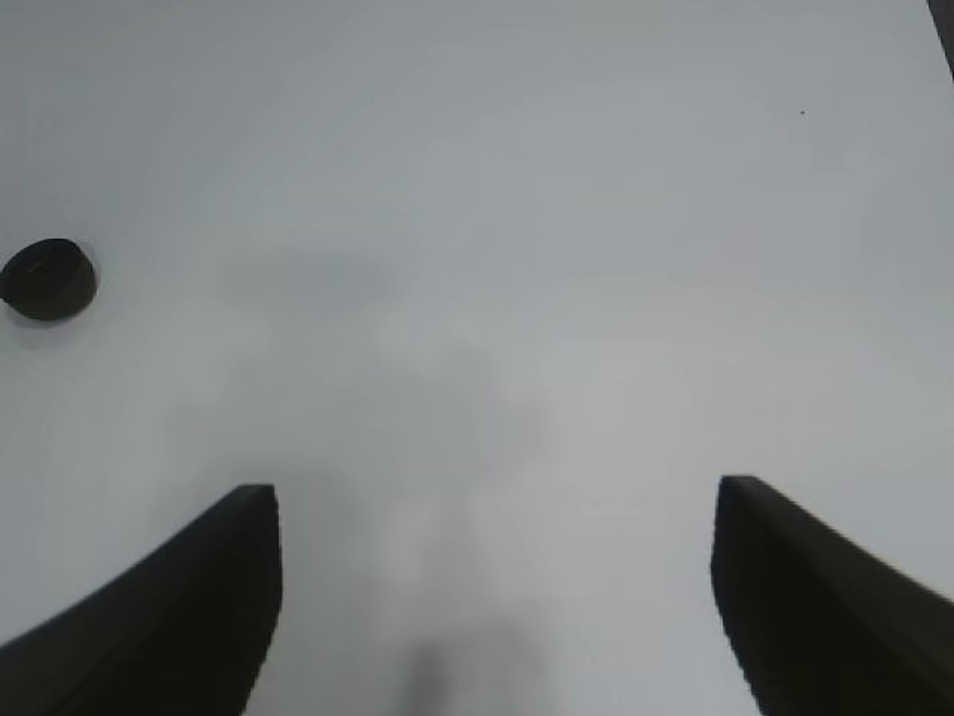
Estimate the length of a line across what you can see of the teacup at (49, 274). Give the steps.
True span ≈ 4.4 cm
Opposite edges: (49, 239), (49, 321)
Span in pixels = 321 - 239 = 82 px
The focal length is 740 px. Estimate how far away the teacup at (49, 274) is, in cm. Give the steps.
Depth = focal length × true span / span in pixels = 740 × 4.4 / 82 = 39.7 cm
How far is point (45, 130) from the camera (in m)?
0.495
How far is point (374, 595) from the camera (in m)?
0.330
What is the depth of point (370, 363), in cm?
39.1
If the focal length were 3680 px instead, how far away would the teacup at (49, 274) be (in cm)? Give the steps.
Depth = focal length × true span / span in pixels = 3680 × 4.4 / 82 = 197.5 cm
